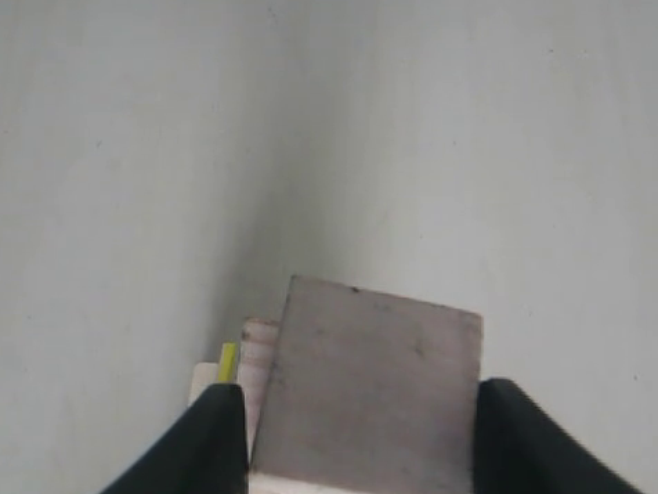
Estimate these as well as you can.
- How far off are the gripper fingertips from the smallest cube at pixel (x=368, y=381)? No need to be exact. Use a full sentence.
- The smallest cube at pixel (x=368, y=381) lies roughly 1 cm from the fingertips.
